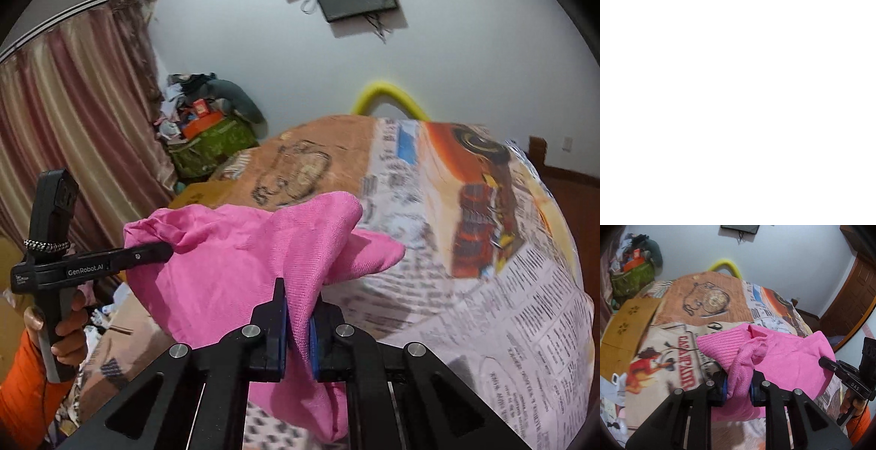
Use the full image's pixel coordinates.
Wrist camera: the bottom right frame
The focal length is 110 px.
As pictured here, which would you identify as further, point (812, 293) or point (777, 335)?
point (812, 293)

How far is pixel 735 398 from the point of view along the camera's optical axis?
8.6 cm

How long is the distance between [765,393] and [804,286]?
187.4 centimetres

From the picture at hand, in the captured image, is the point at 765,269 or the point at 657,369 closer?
the point at 657,369

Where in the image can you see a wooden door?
(850, 303)

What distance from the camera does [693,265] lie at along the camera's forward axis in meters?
1.020

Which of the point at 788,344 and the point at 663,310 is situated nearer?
the point at 788,344

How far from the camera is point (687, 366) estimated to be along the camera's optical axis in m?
0.242

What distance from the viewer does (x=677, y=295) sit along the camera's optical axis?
0.432m

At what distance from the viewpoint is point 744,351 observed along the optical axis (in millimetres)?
96

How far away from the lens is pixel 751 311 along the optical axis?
45.0 cm

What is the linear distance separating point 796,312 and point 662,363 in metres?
0.753

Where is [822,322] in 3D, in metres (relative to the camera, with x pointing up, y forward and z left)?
(0.295, 1.730, -1.787)

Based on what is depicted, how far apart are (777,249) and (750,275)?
531 mm

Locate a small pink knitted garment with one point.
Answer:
[786,356]

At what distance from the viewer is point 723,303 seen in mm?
460

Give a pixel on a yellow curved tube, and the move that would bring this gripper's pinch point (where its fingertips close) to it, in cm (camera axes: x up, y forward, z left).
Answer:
[725, 262], offset (91.6, 90.6, 15.5)

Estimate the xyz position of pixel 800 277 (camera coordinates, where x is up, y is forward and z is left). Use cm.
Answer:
(89.0, 123.4, -95.3)

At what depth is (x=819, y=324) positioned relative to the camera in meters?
1.804

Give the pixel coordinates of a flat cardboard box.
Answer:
(626, 329)

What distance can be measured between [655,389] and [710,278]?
0.578 m
